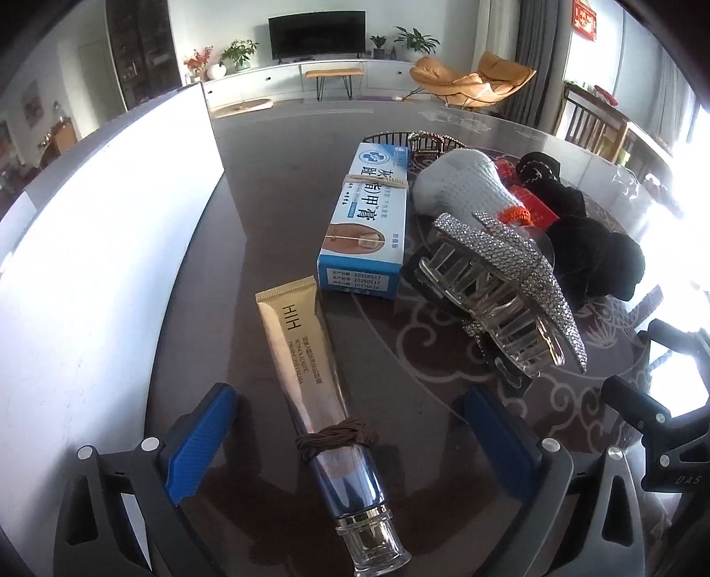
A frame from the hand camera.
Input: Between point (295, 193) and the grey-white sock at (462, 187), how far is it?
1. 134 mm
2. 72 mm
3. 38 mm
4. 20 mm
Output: 1.
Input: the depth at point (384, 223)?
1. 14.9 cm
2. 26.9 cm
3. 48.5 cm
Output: 1.
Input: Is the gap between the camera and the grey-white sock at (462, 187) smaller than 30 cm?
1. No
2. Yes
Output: 2.
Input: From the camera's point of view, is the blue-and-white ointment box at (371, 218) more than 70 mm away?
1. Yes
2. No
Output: 1.
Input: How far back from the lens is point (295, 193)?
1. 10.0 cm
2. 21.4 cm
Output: 2.
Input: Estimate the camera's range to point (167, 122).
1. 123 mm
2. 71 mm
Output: 1.
